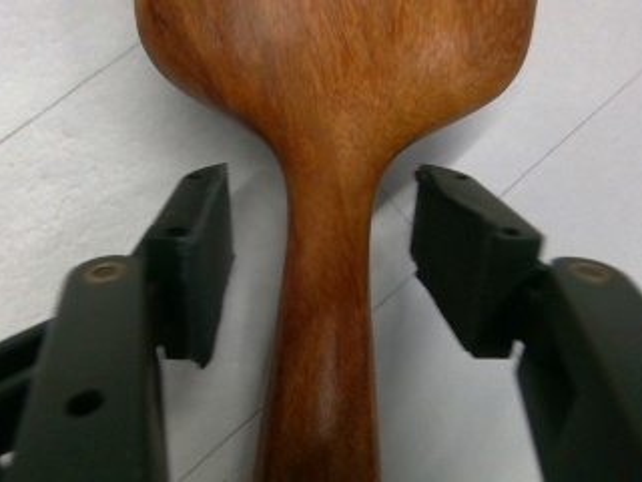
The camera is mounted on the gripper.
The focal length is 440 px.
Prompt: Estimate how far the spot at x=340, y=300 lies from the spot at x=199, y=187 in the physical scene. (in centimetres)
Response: 3.6

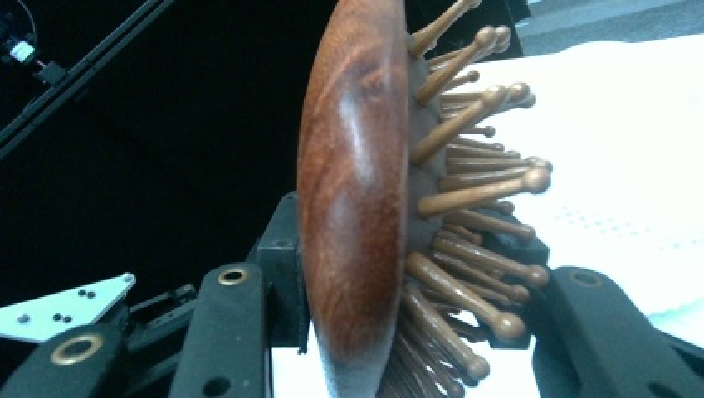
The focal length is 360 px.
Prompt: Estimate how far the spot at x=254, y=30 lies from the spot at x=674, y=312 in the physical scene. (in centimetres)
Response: 111.0

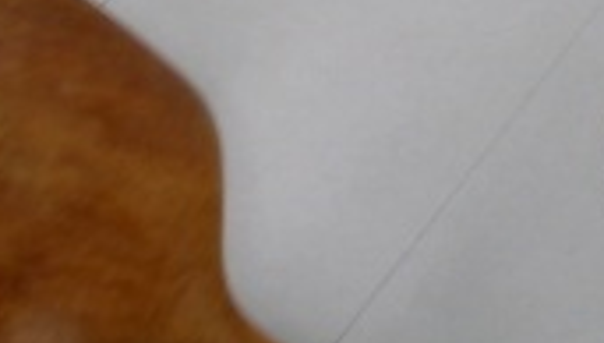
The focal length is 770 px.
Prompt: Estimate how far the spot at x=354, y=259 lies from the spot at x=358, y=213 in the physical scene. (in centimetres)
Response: 1.1

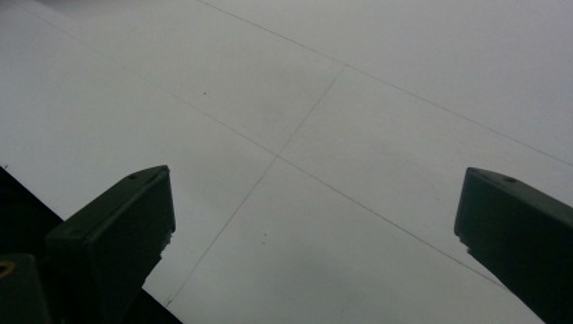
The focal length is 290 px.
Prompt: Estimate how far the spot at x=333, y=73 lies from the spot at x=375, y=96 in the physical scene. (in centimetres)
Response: 3.6

